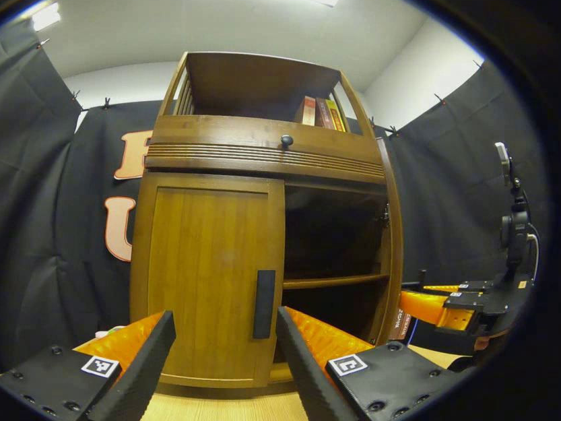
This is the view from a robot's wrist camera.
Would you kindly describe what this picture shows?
The picture shows a gripper's view of a brown wooden cabinet with an open section on the right, standing in a space lined with dark curtains.
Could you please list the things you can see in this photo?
I can see a wooden cabinet, some books, black curtains, letter-shaped decorations, gripper fingers and another robotic device on the right.
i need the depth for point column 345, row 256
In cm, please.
67.4 cm.
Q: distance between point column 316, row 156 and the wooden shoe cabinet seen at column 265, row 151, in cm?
11.7 cm.
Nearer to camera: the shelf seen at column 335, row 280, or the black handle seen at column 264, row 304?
The black handle.
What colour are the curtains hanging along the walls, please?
They are black.
